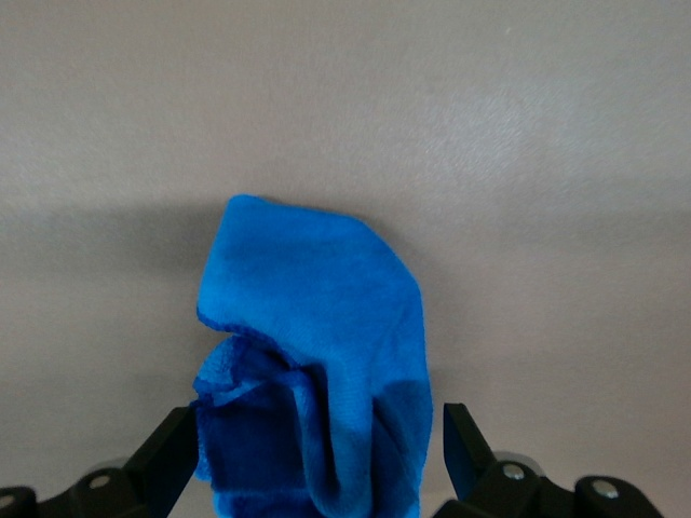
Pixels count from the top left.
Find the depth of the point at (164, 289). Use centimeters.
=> 15.4 cm.
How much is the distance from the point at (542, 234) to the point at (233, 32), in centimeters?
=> 12.8 cm.
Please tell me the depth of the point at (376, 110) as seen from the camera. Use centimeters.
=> 14.3 cm.
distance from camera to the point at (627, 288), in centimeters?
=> 15.3 cm.
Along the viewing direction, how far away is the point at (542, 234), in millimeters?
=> 150 mm.
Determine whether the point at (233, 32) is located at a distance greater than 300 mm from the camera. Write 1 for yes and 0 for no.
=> 0
